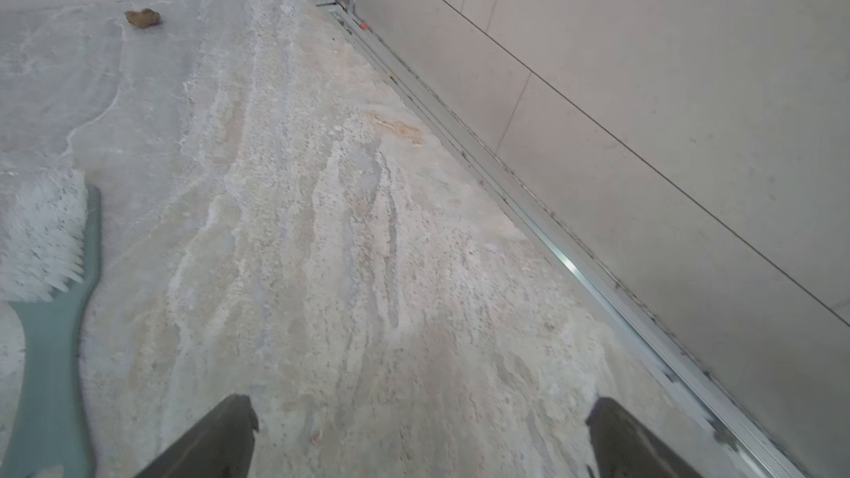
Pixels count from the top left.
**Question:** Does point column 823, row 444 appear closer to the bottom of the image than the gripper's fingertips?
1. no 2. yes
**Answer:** 2

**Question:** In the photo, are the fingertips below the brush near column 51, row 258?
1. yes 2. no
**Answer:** 1

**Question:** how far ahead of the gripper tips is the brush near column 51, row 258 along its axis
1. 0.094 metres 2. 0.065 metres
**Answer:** 1

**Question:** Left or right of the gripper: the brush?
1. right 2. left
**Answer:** 2

